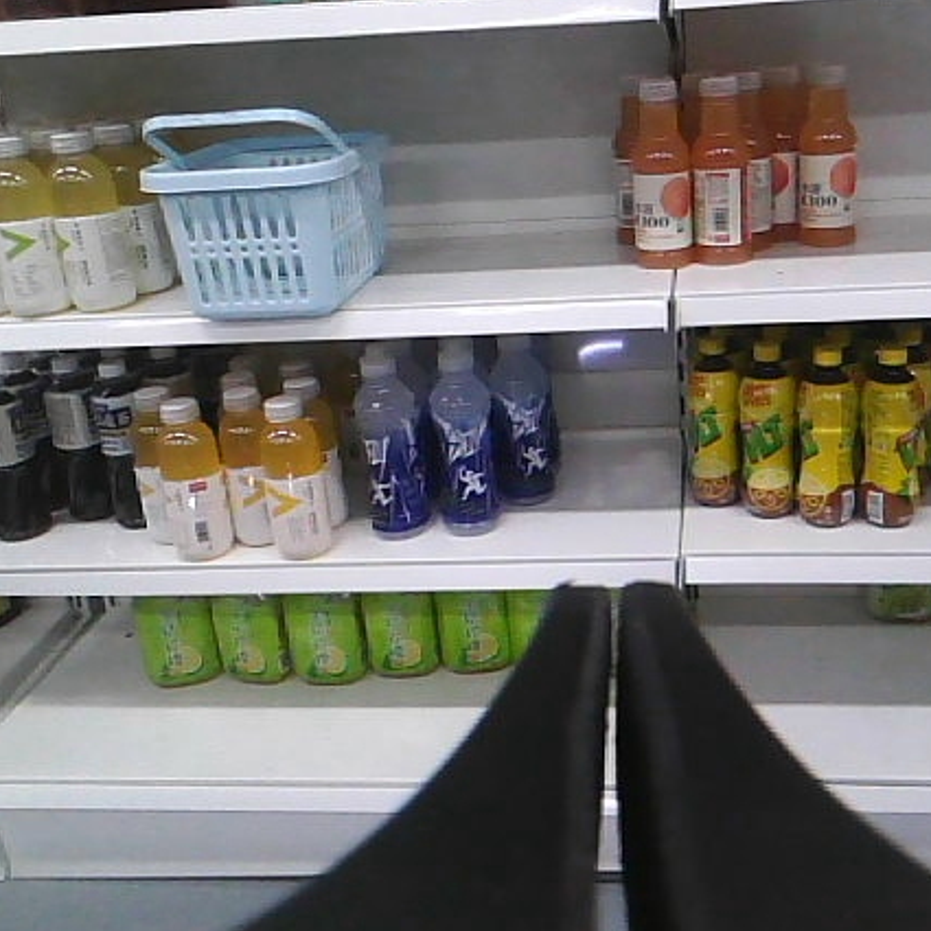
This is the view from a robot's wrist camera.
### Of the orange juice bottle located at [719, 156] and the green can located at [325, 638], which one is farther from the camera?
the green can

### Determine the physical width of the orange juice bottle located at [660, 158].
around 6.1 cm

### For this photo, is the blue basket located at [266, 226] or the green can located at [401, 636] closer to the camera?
the blue basket

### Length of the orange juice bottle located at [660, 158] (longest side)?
around 19.8 cm

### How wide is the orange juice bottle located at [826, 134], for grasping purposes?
around 6.0 cm

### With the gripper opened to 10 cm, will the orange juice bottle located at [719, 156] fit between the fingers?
yes

